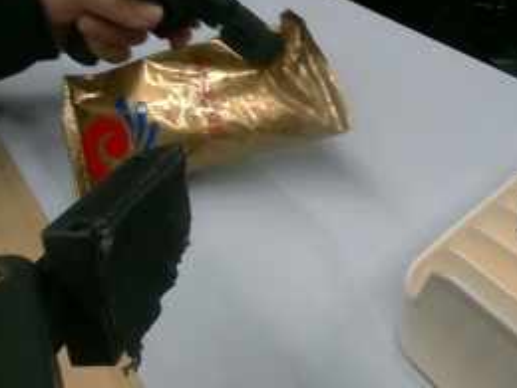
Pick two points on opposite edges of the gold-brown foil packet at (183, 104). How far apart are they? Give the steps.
Physical span ≈ 18.3 cm
Edges: (66, 135), (330, 67)
Span in pixels = √((330 - 66)² + (135 - 67)²) = 273 px
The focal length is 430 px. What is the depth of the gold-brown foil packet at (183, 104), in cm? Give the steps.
Depth = focal length · physical span / span in pixels = 430 · 18.3 / 273 = 28.8 cm
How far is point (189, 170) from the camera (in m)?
0.310
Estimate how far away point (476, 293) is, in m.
0.172
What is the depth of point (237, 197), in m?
0.322
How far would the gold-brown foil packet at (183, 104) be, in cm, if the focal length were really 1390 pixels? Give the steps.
Depth = focal length · physical span / span in pixels = 1390 · 18.3 / 273 = 93.2 cm
